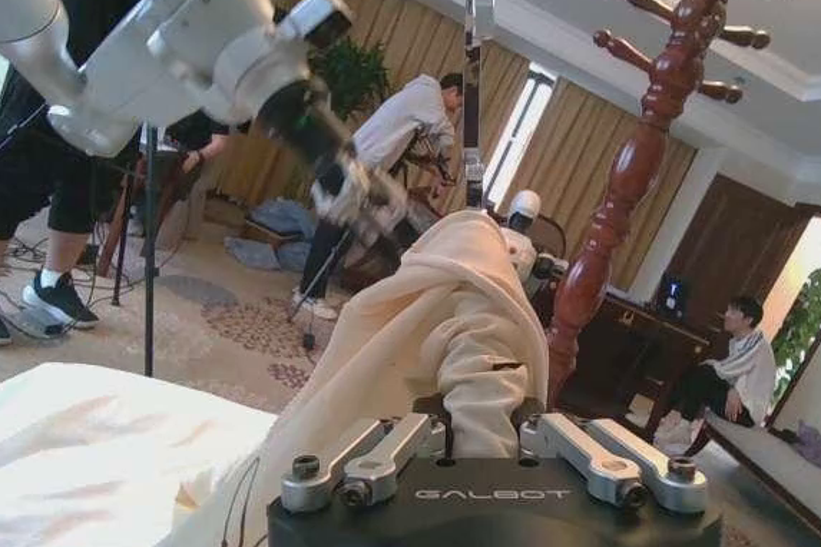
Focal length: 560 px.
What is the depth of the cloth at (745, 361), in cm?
356.4
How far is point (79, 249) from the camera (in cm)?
201.8
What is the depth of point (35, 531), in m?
0.494
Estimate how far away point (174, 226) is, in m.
3.245
